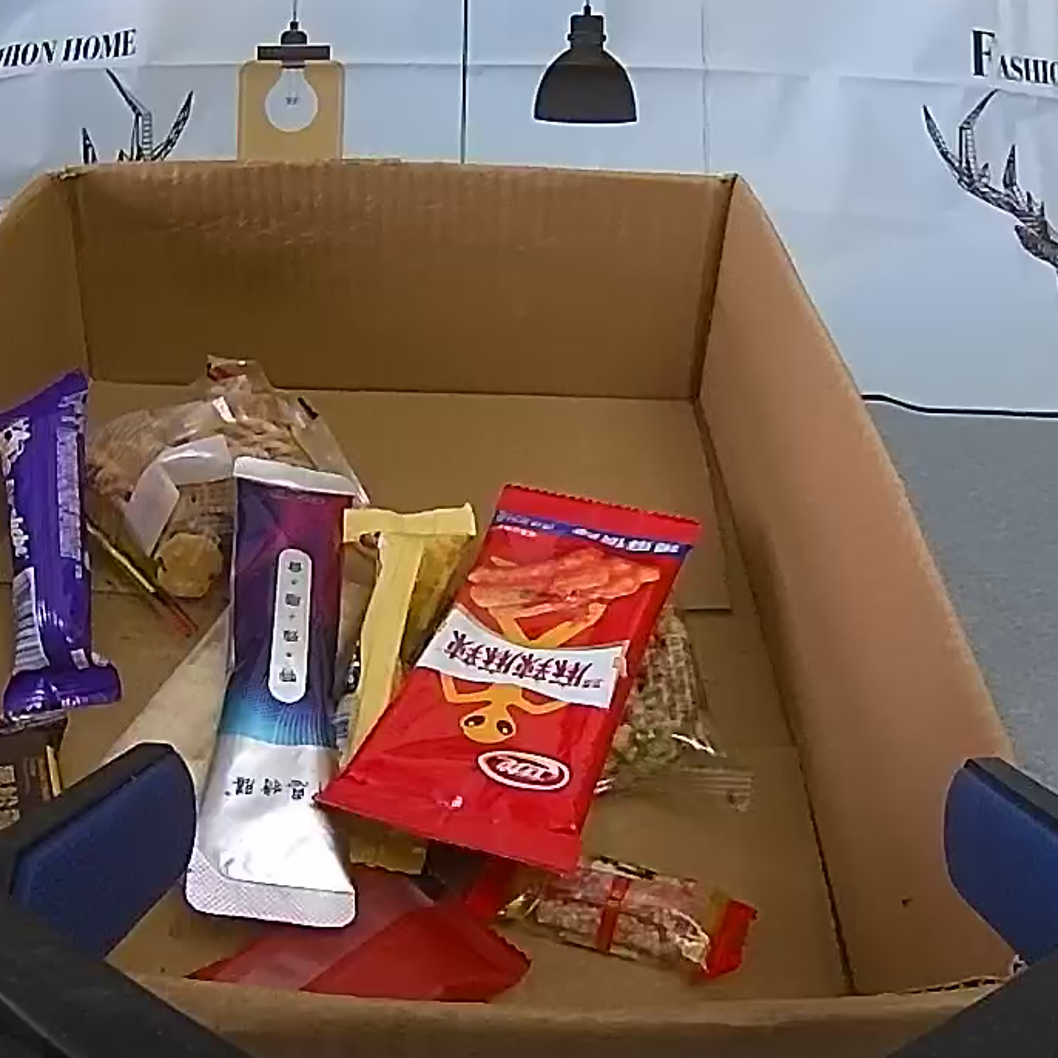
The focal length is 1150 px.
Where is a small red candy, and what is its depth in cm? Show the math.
Location: (630, 915)
Edges: (482, 869), (743, 944)
Span in the image = sqrt((743 - 482)^2 + (944 - 869)^2) = 272 px
Real span: about 6.7 cm
Distance = focal length * real span / span in the image = 1150 * 6.7 / 272 = 28.3 cm
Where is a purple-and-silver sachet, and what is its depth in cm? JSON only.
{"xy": [278, 691], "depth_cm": 29.0}
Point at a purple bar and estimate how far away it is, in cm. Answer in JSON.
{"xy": [47, 545], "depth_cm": 33.9}
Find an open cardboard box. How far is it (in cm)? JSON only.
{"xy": [784, 414], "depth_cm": 36.0}
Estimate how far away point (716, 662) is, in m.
0.365
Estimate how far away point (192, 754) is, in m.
0.285
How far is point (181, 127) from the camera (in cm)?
60.8
